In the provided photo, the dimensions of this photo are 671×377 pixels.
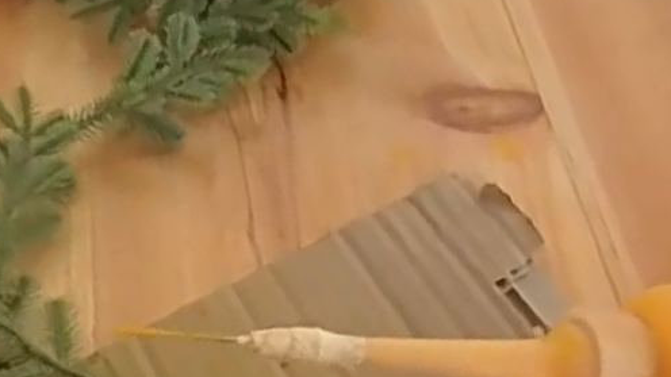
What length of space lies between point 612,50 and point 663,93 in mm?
30

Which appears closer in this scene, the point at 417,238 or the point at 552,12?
the point at 417,238

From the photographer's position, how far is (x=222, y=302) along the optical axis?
32.1 cm

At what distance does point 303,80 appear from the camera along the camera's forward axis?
0.390 m

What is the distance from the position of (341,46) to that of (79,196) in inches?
5.14

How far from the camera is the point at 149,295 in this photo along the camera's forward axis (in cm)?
32.9

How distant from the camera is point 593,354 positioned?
8.77 inches

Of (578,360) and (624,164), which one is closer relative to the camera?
(578,360)

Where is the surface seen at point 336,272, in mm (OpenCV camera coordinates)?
(0, 30, 332)

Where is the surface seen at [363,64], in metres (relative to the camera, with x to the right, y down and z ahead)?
(0.011, -0.052, 0.399)

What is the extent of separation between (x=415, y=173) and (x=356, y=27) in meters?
0.081

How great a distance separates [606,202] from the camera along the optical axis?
0.369 m

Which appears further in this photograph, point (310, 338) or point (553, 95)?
point (553, 95)

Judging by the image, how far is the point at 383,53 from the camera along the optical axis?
40.4 cm

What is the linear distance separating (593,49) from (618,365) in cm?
22.5

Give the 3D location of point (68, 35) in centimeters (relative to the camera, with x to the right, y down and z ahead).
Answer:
(-11.3, -6.5, 39.3)

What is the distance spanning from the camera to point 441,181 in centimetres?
35.6

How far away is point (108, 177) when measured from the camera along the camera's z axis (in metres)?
0.355

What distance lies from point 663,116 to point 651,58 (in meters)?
0.032

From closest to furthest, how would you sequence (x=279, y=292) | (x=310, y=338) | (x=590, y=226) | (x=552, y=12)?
1. (x=310, y=338)
2. (x=279, y=292)
3. (x=590, y=226)
4. (x=552, y=12)

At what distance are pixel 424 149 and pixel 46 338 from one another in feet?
0.538

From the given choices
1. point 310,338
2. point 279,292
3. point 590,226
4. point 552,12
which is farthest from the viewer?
point 552,12

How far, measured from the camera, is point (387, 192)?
362 mm
